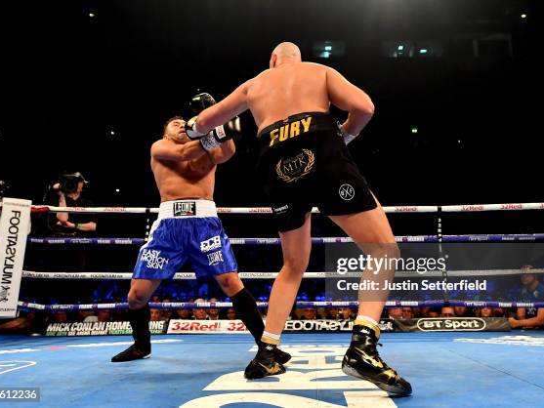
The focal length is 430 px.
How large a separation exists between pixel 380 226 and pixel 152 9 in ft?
26.1

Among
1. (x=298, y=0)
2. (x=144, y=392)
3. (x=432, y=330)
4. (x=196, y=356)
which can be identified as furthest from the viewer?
(x=298, y=0)

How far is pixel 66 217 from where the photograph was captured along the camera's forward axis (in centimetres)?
441

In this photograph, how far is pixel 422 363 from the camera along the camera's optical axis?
6.53ft

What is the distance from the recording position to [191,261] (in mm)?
2390

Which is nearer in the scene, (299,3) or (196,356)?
(196,356)

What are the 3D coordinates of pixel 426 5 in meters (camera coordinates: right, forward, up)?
(2.94, 8.14, 3.79)

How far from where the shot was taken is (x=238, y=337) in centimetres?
362

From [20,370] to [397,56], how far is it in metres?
9.86

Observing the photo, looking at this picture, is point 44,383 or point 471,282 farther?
point 471,282

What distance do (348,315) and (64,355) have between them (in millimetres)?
3352

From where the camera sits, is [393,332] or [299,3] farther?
[299,3]

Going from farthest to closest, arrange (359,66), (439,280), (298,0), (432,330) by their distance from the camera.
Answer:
1. (359,66)
2. (298,0)
3. (439,280)
4. (432,330)

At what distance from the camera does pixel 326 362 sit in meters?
2.01

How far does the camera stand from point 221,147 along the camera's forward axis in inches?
94.6

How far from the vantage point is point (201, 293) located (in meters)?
8.79

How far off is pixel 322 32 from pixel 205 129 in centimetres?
819

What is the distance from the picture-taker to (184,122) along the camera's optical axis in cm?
272

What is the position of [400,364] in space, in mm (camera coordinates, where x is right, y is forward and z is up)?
(604, 2003, -754)

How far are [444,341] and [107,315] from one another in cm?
364

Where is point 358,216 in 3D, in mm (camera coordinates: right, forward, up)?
(317, 1560, -45)

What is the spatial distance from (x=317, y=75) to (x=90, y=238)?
289 cm

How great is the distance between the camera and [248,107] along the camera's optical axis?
1.91 m
